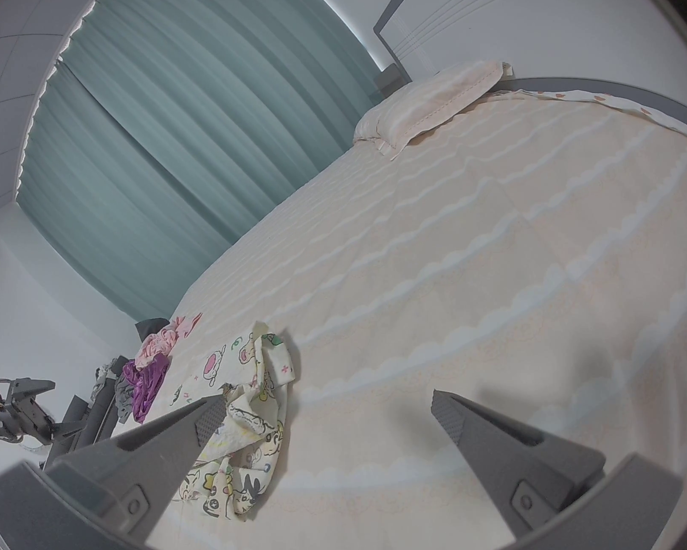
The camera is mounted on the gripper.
(1) Find the distance between the point at column 277, row 187 and the camera. Answer in inches.
Solution: 56
(2) How far is the point at column 362, row 275 from where the picture was taken (inches)?
Solution: 11
(3) Tell me if the point at column 204, row 219 is beyond 94 inches from the camera.
Solution: No.
(4) Who's closer to the camera, the point at column 159, row 284 or the point at column 190, row 303?
Solution: point at column 190, row 303
